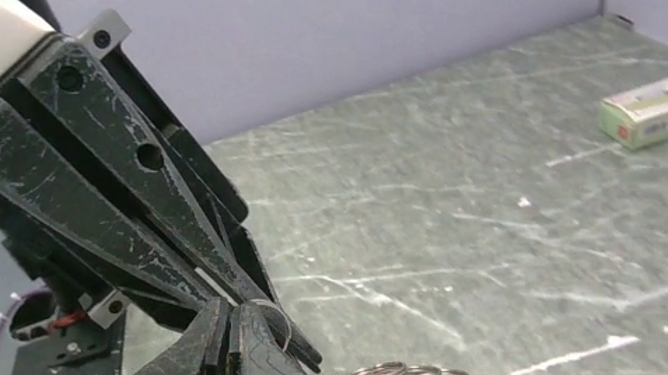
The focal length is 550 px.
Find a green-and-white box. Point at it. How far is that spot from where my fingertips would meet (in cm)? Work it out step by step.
Where the fingertips would meet: pixel (244, 304), depth ≈ 14.9 cm
Green-and-white box: pixel (651, 114), depth ≈ 54.1 cm
Forward = object depth − fingertip depth = 54.1 − 14.9 = 39.2 cm
Right of the fingertips ≈ 39.7 cm
Down from the fingertips ≈ -14.5 cm
Distance = √(forward² + right² + down²) = √(39.2² + 39.7² + (-14.5)²) = 57.6 cm
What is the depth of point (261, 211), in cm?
67.0
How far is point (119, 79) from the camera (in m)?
0.192
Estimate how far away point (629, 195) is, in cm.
51.9
